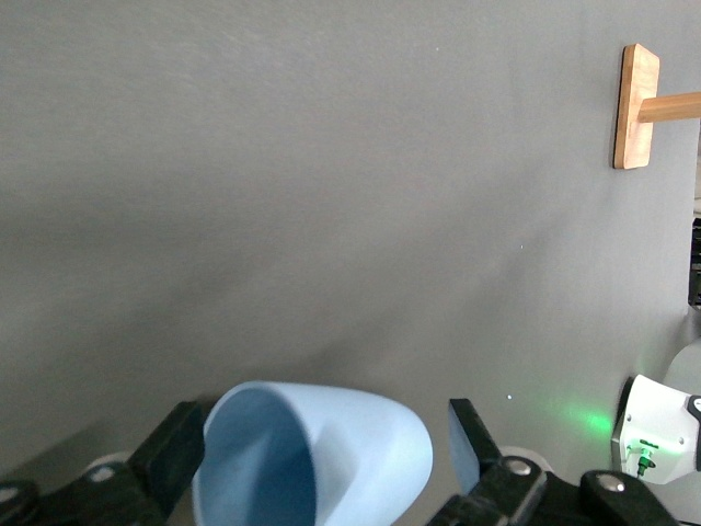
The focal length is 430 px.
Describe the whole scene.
A light-blue cup lies on its side on a plain grey surface, near the black gripper fingers at the bottom of the view. A wooden piece with a flat base and a rod stands at the upper right. At the lower right, there is white equipment with a green glow beside it.

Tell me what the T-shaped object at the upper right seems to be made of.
It seems to be made of light brown wood.

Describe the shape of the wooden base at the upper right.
A flat rectangular block

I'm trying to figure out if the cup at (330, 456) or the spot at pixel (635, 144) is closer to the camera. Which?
the cup at (330, 456)

